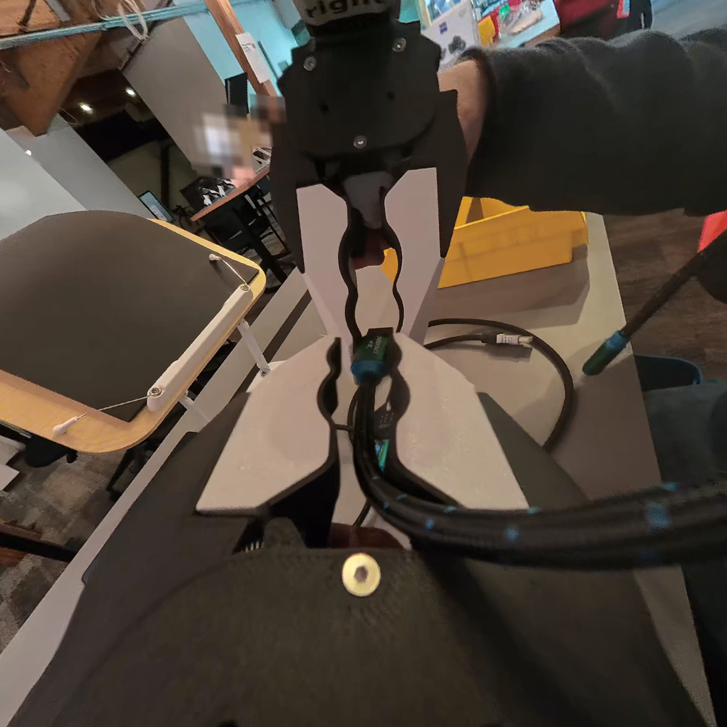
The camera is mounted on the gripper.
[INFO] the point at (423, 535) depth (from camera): 5.9 cm
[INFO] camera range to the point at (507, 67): 17.3 cm
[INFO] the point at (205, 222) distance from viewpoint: 273.9 cm
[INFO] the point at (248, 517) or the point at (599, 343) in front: the point at (248, 517)
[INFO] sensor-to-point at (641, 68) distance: 17.1 cm
